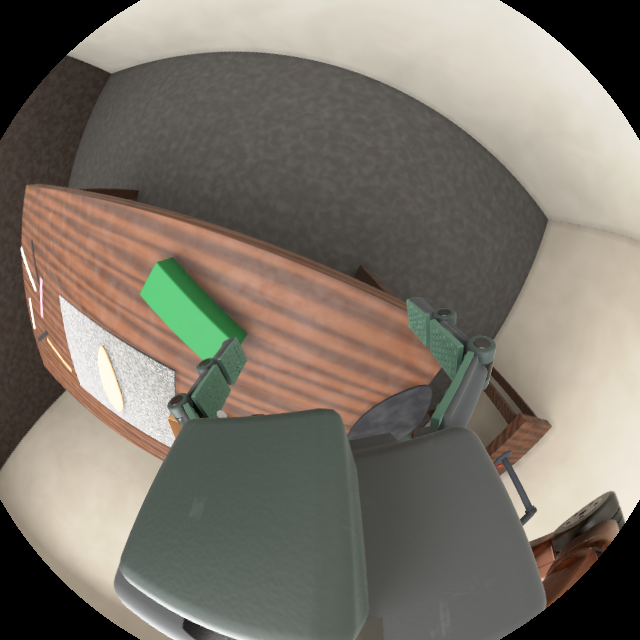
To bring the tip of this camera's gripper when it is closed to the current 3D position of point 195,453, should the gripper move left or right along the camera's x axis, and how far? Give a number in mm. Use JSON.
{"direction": "left", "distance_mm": 21}

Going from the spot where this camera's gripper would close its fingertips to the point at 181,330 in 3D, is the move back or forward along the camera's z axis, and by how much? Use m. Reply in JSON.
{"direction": "forward", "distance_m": 0.152}

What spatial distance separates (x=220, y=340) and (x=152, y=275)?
0.162 meters

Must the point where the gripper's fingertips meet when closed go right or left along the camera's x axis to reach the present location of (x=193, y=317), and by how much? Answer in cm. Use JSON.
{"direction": "left", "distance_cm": 20.3}

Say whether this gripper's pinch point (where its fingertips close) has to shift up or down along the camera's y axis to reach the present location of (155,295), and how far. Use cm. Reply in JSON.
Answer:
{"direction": "up", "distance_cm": 5.1}

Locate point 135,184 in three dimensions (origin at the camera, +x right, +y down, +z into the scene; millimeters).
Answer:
(-1144, -840, 842)

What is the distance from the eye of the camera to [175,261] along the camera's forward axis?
0.319 m

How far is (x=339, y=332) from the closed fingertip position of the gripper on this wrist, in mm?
207

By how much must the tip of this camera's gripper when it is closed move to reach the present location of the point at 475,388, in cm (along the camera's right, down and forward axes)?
(6.4, 1.9, -9.8)

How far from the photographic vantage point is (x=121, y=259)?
317 millimetres

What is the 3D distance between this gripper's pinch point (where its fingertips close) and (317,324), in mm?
199

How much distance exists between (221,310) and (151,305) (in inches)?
5.22

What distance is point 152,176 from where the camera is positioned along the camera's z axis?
0.838m

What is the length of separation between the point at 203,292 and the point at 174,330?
8.5cm

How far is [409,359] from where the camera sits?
399mm

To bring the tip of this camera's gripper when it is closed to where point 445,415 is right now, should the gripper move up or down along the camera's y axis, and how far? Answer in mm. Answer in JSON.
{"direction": "down", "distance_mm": 23}

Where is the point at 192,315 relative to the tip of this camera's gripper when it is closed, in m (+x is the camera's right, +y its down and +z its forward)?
(-0.204, -0.017, 0.140)

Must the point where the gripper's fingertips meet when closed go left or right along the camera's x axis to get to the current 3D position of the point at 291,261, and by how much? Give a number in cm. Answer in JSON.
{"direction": "left", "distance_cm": 4.5}

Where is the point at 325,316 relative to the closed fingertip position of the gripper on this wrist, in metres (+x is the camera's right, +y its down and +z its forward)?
(0.008, -0.015, 0.193)

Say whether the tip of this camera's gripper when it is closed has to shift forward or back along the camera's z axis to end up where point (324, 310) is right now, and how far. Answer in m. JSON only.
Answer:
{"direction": "forward", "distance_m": 0.188}
